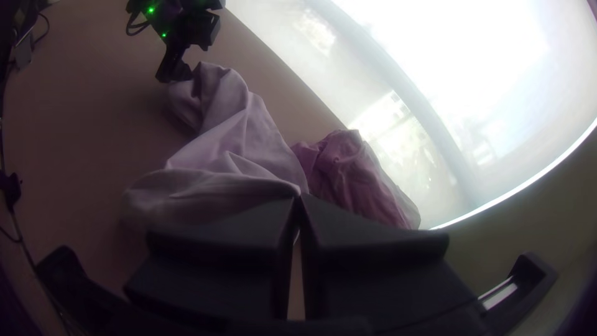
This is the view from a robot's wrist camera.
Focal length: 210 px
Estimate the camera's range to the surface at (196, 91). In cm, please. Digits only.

30.7

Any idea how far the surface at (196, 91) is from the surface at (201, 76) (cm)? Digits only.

2.5

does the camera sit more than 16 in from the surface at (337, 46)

yes

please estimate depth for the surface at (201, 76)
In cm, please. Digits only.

30.1

